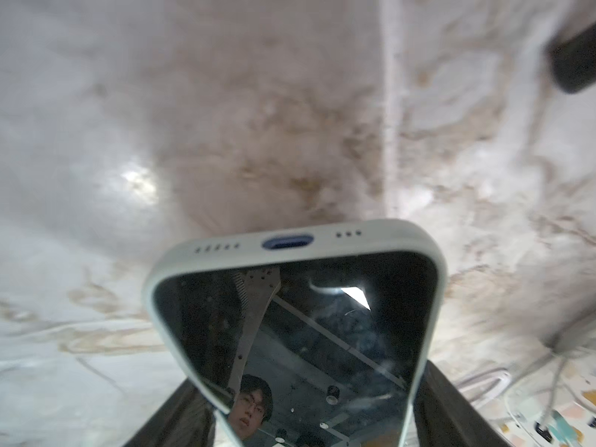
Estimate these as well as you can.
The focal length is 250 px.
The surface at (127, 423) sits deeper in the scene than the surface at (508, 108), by 6.7cm.
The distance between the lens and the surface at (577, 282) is 19.5cm.
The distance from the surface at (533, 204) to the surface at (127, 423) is 25.9cm.
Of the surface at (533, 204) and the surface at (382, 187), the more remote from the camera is the surface at (533, 204).
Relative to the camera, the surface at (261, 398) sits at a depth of 8.1cm.
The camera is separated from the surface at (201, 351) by 7.0cm.
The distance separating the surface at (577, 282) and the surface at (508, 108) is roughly 21.1cm.
